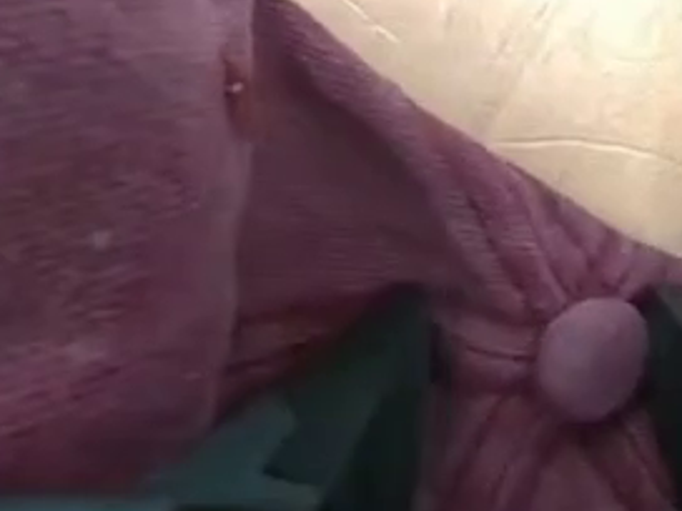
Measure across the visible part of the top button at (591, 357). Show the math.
Physical span ≈ 1.6 cm
Edge pixels: (591, 299), (591, 422)
Span in pixels = 422 − 299 = 123 px
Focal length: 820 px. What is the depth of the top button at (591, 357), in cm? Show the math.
Distance = focal length × physical span / span in pixels = 820 × 1.6 / 123 = 10.7 cm
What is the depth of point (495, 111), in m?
0.104
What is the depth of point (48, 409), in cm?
7.6
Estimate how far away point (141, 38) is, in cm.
8.1
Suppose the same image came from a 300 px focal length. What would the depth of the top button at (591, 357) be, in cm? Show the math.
Distance = focal length × physical span / span in pixels = 300 × 1.6 / 123 = 3.9 cm
